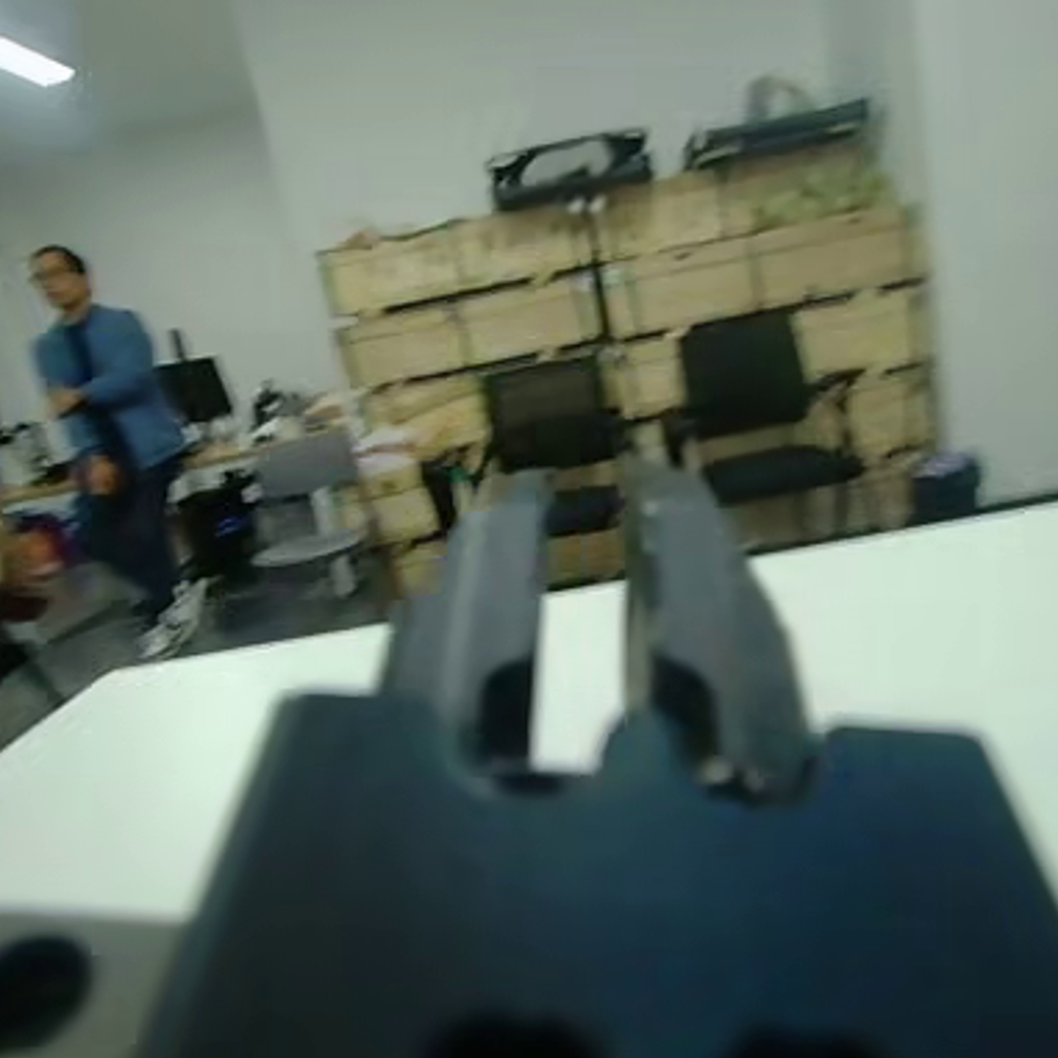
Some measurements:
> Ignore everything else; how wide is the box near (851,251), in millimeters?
251 millimeters, roughly.
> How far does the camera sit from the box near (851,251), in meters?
Depth: 2.929 meters.
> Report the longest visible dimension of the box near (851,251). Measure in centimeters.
55.3 centimeters.
